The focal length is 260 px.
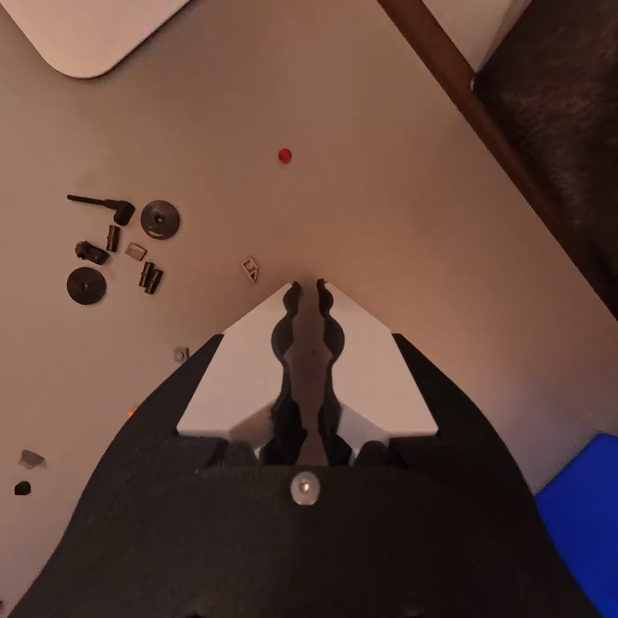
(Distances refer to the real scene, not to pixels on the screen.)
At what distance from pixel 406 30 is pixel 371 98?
0.143 feet

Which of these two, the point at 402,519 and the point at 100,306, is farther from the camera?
the point at 100,306

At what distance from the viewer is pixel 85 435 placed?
172mm

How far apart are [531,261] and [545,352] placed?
2.25 inches

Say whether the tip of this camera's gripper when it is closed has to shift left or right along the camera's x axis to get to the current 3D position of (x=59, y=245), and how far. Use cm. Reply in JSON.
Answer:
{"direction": "left", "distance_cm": 16.1}

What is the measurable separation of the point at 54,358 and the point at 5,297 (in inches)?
1.97

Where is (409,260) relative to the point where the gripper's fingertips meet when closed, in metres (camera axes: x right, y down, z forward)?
(0.062, -0.015, 0.009)

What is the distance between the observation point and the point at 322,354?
16.6 centimetres

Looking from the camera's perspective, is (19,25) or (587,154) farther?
(19,25)

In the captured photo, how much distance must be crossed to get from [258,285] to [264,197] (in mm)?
55

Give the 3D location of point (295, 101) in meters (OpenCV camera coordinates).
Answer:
(-0.008, -0.127, 0.158)

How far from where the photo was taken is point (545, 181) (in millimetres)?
149

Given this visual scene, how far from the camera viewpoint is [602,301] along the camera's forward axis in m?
0.16

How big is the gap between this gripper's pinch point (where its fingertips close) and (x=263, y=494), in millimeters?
116

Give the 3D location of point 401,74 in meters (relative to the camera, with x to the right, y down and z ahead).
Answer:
(0.055, -0.141, 0.155)

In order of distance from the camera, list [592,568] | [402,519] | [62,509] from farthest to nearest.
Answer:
1. [62,509]
2. [592,568]
3. [402,519]

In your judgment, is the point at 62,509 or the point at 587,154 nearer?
the point at 587,154

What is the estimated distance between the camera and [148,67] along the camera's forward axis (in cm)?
15.9

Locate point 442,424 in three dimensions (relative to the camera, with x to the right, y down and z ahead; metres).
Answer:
(0.034, 0.029, 0.065)

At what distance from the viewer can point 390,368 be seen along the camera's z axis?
0.08 m

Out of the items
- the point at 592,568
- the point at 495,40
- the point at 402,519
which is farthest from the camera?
the point at 495,40

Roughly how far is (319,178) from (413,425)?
0.15 meters

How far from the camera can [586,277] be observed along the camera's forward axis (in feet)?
0.52

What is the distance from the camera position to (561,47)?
0.11 m

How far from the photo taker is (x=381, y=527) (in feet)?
0.15

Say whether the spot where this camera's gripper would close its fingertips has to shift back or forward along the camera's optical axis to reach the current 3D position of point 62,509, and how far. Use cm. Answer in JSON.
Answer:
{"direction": "forward", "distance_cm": 2.2}
